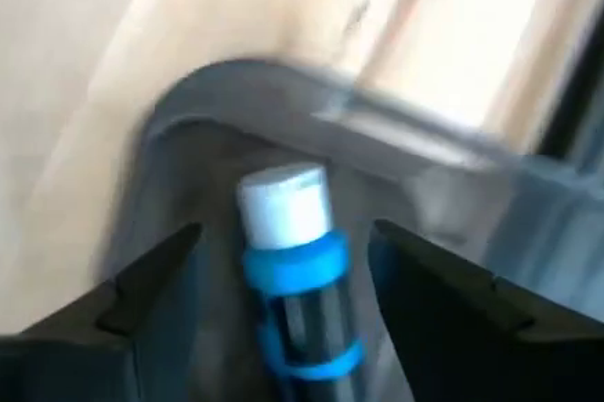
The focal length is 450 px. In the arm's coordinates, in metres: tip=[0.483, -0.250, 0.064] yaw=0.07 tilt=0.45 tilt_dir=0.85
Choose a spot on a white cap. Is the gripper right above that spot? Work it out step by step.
White cap: pixel (281, 194)
Going straight down, the gripper lands at: (252, 215)
Gap right in the picture ≈ 0.007 m
Gap up in the picture ≈ 0.006 m
Picture right, in the arm's axes = (cos(yaw), sin(yaw)) = (cos(0.07), sin(0.07)) = (0.998, 0.070)
Picture up, in the arm's axes = (-sin(yaw), cos(yaw)) = (-0.070, 0.998)
Move = gap right · picture right + gap up · picture up = 0.007 · (0.998, 0.070) + 0.006 · (-0.070, 0.998) = (0.007, 0.006) m
New position = tip + move = (0.483, -0.250) + (0.007, 0.006) = (0.490, -0.244) m
Distance to move = √(0.007² + 0.006²) = 0.009 m
Lined up (within 0.02 m)? 0.009 < 0.02, so yes
